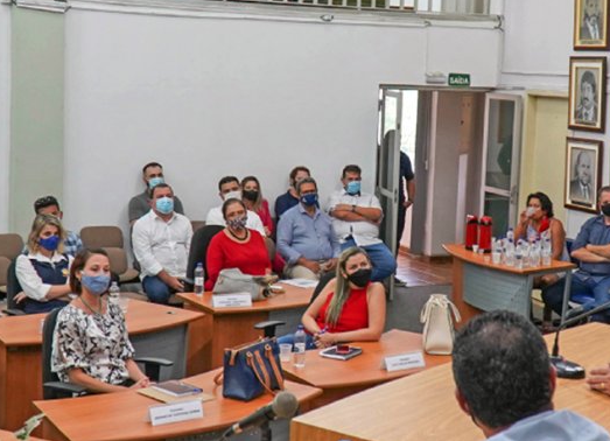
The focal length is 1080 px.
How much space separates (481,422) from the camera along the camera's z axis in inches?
83.8

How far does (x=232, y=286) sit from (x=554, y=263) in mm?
2958

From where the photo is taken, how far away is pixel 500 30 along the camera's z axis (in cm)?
1158

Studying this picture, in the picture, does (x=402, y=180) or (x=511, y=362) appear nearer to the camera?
(x=511, y=362)

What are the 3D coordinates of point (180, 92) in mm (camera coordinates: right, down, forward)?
(-1188, -1220, 10432)

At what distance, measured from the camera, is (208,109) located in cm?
1058

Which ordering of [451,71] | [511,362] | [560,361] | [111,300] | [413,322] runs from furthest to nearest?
[451,71]
[413,322]
[111,300]
[560,361]
[511,362]

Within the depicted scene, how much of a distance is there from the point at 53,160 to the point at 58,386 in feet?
15.9

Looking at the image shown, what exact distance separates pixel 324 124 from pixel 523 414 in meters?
9.12

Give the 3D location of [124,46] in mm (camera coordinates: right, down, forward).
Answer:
(-1662, -1608, 10115)

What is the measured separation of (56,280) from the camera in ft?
24.4

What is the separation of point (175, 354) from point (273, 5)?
16.5 feet

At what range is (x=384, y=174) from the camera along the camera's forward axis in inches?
445

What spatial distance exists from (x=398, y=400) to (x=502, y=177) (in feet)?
28.3

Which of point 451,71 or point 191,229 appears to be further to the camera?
point 451,71

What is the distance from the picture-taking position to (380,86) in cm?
1129

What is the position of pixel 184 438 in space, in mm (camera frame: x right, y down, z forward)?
(-492, 894, 4446)

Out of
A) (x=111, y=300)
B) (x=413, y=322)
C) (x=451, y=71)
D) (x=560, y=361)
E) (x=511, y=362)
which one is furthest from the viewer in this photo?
(x=451, y=71)

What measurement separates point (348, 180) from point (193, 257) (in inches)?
116

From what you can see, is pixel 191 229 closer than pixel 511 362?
No

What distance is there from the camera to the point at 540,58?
1107 centimetres

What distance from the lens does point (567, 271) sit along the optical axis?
865 cm

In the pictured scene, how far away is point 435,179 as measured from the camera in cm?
1295
